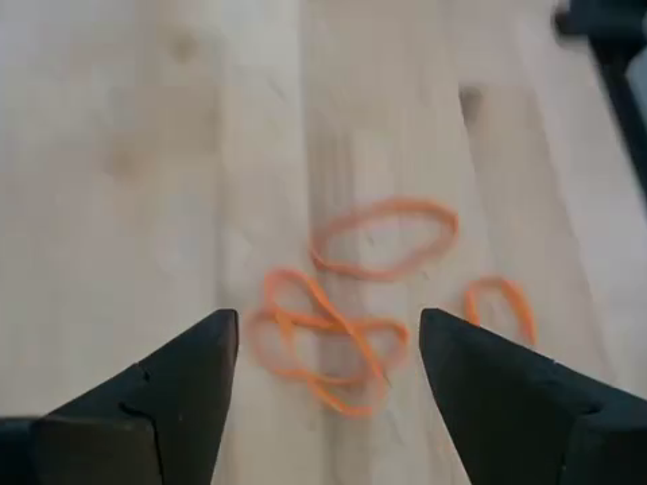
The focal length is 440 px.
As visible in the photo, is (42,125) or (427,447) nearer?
(427,447)

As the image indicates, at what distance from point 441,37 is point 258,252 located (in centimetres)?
18.3

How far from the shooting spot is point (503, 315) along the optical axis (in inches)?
8.56

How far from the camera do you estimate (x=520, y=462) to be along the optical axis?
7.0 cm

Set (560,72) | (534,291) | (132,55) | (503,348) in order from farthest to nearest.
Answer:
(560,72) > (132,55) > (534,291) > (503,348)

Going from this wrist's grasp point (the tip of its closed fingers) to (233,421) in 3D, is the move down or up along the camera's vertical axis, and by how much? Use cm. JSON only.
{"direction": "down", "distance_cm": 5.8}

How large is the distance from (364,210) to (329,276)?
41mm

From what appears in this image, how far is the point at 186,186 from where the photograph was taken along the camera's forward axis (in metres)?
0.226

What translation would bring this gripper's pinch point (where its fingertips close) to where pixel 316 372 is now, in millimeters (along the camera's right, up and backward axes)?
(-5, -39, -89)

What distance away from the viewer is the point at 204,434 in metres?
0.078

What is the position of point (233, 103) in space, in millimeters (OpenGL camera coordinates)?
(-52, 80, -248)

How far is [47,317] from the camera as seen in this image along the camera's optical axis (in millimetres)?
194

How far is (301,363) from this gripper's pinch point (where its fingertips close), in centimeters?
9.7

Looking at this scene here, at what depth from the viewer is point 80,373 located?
0.187 metres

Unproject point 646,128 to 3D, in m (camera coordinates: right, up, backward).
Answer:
(0.188, 0.066, -0.268)

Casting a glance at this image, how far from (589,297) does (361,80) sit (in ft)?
0.555

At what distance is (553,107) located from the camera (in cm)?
26.9

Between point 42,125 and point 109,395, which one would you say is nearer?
point 109,395

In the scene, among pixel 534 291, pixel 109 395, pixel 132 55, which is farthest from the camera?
pixel 132 55

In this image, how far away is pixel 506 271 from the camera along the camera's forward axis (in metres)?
0.226

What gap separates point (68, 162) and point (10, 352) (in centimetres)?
10.1

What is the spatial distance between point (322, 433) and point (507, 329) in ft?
0.330

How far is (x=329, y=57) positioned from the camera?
0.875 feet

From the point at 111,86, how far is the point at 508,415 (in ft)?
0.848

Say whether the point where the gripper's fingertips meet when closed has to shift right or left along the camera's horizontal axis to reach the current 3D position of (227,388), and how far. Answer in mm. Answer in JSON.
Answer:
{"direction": "left", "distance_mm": 22}

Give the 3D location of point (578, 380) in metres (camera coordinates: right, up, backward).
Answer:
(0.040, -0.022, -0.071)
